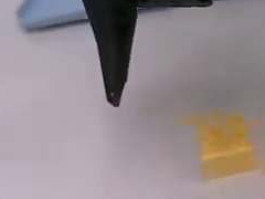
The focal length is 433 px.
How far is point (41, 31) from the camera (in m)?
0.48
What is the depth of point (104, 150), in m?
0.32
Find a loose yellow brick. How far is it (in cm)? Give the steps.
Location: (226, 155)
Edges: (199, 149), (248, 135)
Span in pixels = √((248 - 199)² + (149 - 135)²) = 51 px
Real span ≈ 3.2 cm
Distance from the camera = focal length × real span / span in pixels = 433 × 3.2 / 51 = 27.2 cm
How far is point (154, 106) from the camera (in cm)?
34.2
